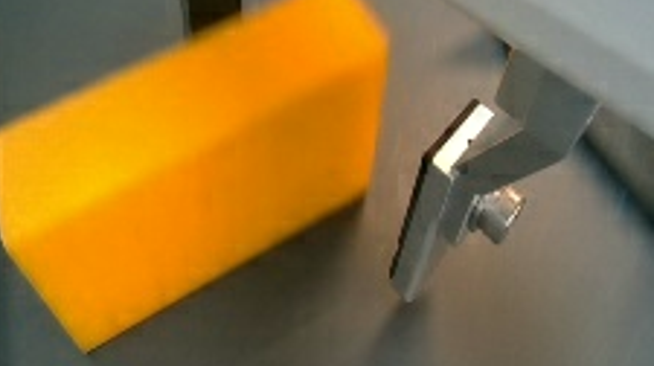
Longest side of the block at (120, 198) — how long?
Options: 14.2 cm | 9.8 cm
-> 9.8 cm
